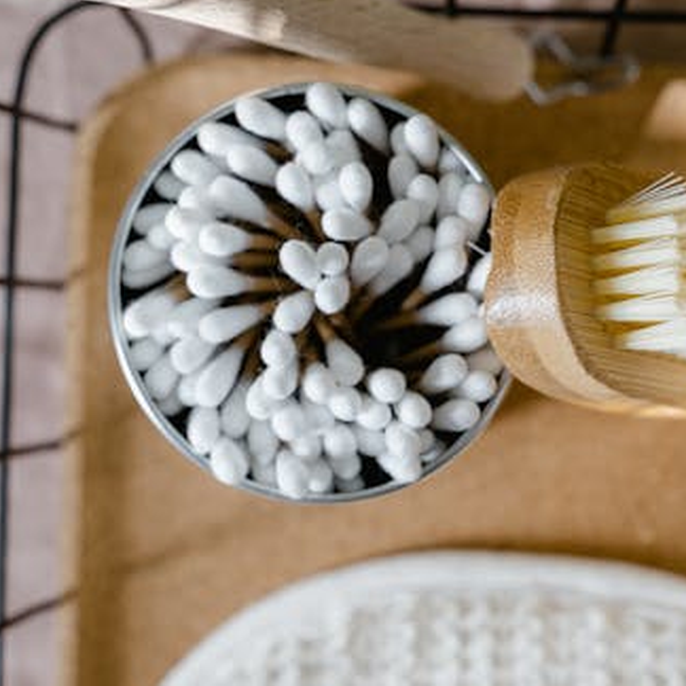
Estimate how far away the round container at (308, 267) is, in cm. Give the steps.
Edge pixels: (314, 82), (314, 503)
True size: about 11.6 cm
Size in pixels = 503 - 82 = 421 px
Focal length: about 1040 px
Distance from the camera = focal length * true size / size in pixels = 1040 * 11.6 / 421 = 28.7 cm
